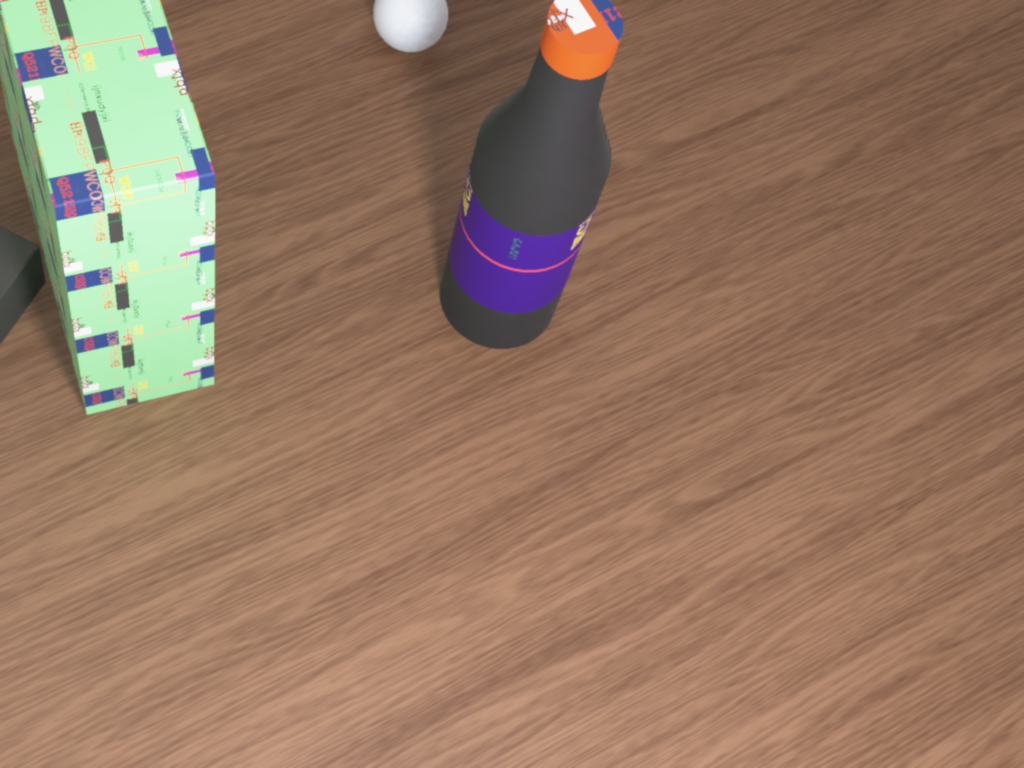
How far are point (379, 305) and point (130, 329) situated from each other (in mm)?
152

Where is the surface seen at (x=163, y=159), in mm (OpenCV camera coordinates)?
(-133, -86, 666)

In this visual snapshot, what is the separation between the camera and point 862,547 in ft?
2.816

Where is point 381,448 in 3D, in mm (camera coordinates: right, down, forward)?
(-63, 31, 840)

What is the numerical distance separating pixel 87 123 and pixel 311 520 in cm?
23.4

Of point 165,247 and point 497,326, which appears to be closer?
point 165,247

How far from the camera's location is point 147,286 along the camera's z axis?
730 mm

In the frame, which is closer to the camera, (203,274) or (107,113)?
(107,113)

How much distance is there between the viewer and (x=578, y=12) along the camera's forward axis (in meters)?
0.680

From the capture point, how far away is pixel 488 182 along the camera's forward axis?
0.753 m

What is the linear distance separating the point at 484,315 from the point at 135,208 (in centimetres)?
22.1

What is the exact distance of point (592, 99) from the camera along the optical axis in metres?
0.706

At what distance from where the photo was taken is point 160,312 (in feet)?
2.476

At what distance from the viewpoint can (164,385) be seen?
82.3cm

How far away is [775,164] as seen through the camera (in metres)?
0.947

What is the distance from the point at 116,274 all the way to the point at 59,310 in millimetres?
137

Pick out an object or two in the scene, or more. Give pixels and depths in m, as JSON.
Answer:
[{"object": "box", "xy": [115, 191], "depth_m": 0.657}]
